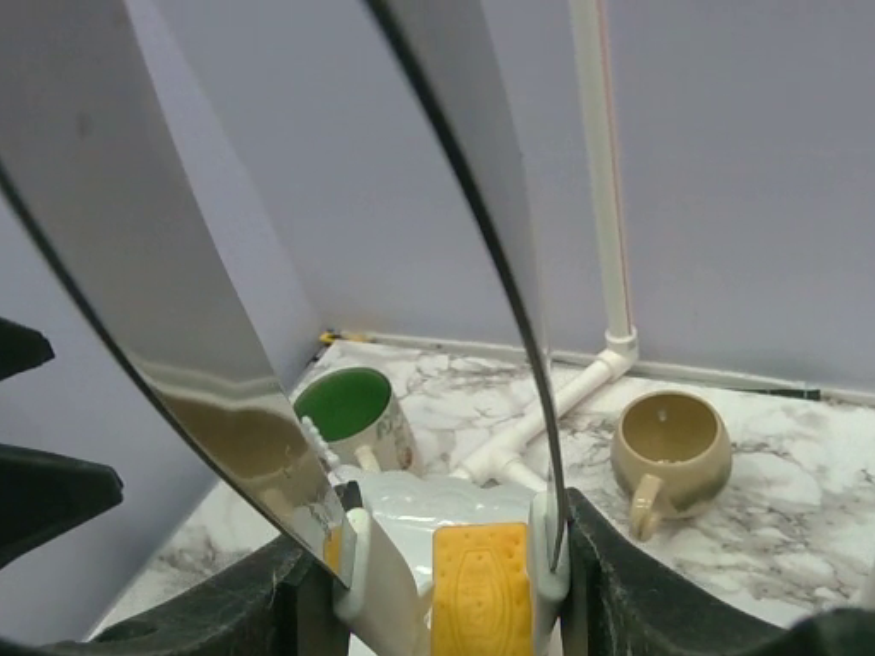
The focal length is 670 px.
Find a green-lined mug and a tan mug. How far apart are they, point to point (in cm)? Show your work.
Green-lined mug: at (354, 409), depth ~ 68.8 cm
Tan mug: at (669, 448), depth ~ 60.6 cm
Gap in the image plane ~ 30.3 cm
Depth gap = 68.8 - 60.6 = 8.2 cm
Total distance = sqrt(gap in the image plane**2 + depth gap**2) = sqrt(30.3**2 + 8.2**2) = 31.4 cm
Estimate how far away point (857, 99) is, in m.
0.486
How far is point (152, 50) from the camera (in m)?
0.668
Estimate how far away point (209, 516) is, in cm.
72.9
